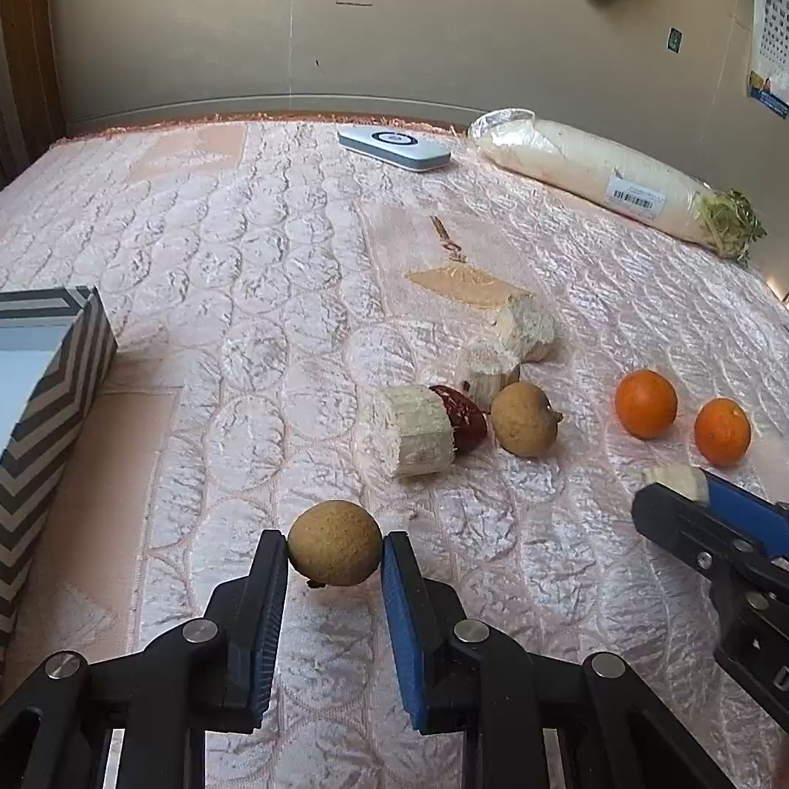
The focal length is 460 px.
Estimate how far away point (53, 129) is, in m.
0.501
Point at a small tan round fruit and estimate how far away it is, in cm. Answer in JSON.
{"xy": [335, 541], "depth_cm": 11.1}
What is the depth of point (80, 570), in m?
0.132
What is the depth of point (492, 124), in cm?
33.3
